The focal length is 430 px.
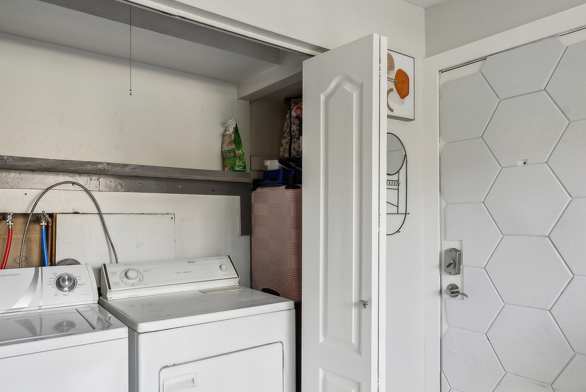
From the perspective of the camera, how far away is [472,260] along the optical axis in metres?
2.06

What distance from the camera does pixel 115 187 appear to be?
2.14 meters

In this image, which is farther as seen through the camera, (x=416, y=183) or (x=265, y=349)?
(x=416, y=183)

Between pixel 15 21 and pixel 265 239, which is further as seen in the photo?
pixel 265 239

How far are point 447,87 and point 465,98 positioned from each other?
0.12m

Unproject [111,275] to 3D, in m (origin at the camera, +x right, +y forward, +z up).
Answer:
(-0.85, 1.92, -0.37)

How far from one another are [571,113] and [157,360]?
1.85 m

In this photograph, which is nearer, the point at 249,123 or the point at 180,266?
the point at 180,266

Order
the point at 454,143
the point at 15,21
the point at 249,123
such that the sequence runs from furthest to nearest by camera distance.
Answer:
the point at 249,123 → the point at 454,143 → the point at 15,21

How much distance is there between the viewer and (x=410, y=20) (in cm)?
225

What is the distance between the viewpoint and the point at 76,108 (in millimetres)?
2085

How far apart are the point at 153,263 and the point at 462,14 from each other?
1.94 metres

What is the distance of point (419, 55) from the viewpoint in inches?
90.2

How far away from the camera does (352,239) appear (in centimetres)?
164

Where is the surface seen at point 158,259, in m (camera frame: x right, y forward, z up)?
(-0.74, 2.27, -0.35)

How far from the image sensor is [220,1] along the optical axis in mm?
1544

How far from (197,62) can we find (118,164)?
0.73 metres

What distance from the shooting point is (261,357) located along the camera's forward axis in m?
1.78

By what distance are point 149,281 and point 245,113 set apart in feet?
4.09

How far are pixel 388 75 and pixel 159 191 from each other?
1.34 m

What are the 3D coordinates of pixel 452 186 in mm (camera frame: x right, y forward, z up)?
(782, 2150, 44)

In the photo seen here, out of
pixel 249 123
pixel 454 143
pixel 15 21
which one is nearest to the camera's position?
pixel 15 21

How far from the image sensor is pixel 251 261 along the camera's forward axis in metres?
2.52
